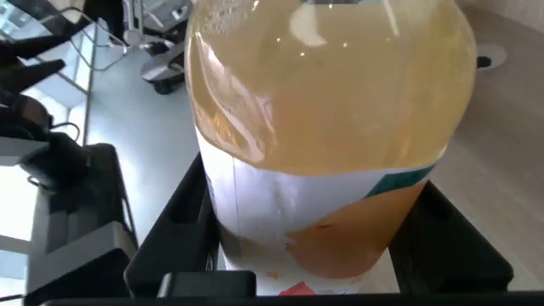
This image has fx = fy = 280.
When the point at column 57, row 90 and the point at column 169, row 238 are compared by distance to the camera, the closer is the point at column 169, row 238.
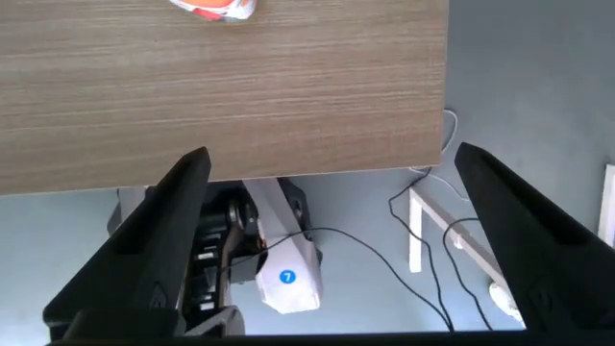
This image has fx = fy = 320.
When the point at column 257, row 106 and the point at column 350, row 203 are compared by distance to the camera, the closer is the point at column 257, row 106.
